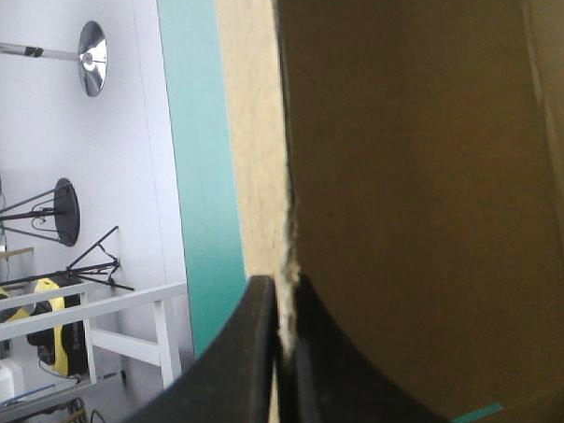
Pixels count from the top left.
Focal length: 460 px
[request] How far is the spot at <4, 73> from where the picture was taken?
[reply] Its depth is about 487.2 cm.
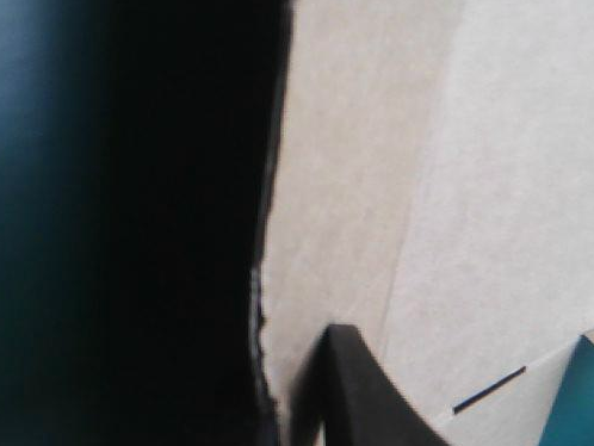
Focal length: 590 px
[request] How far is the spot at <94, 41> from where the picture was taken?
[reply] Its depth is about 9.2 cm.
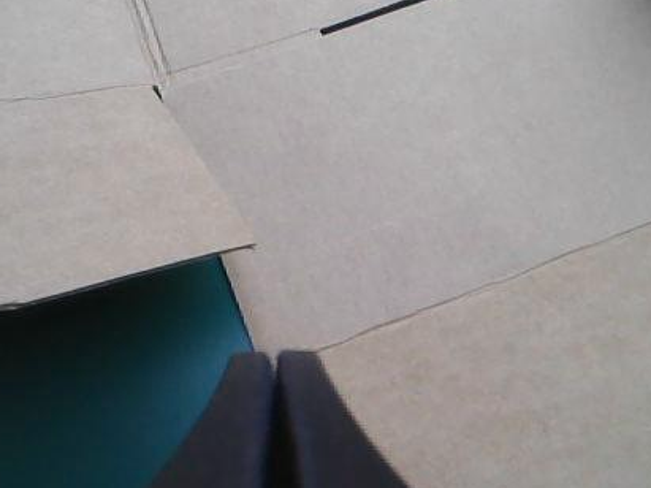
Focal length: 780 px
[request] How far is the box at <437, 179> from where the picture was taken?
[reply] Its depth is about 23.8 cm.
